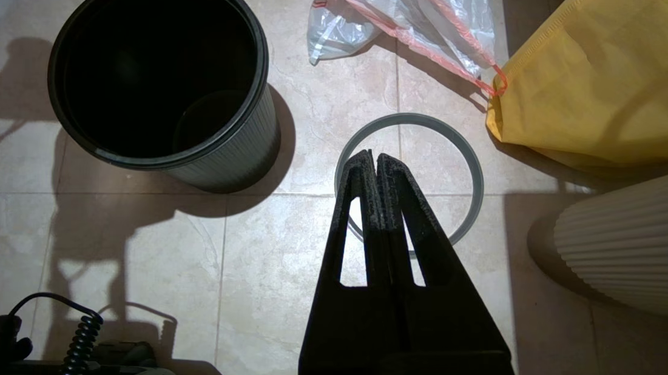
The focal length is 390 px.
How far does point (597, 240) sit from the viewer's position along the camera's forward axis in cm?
46.5

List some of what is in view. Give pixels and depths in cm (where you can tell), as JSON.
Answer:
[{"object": "bin", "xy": [158, 71], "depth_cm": 57.9}, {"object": "hoop", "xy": [476, 162]}]

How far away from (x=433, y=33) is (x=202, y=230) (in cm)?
51.0

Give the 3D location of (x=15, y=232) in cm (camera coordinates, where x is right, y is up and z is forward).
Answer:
(-54.8, -7.8, 67.5)

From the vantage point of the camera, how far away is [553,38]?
50.4 centimetres

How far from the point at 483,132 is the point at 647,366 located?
1.475 feet

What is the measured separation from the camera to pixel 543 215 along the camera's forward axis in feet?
2.13

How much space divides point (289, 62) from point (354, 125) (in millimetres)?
175

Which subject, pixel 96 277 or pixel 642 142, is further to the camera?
pixel 96 277

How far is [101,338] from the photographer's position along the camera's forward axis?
63.2 centimetres

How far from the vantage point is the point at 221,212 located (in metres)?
0.67

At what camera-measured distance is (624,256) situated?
1.382ft

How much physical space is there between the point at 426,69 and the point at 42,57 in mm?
721

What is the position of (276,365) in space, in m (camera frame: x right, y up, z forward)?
(-0.091, -0.279, 0.614)

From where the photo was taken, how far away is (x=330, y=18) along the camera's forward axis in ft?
2.25

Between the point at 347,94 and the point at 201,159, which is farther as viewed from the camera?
the point at 347,94

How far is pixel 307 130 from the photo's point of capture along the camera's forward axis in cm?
69.4

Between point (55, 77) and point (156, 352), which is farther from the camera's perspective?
point (156, 352)
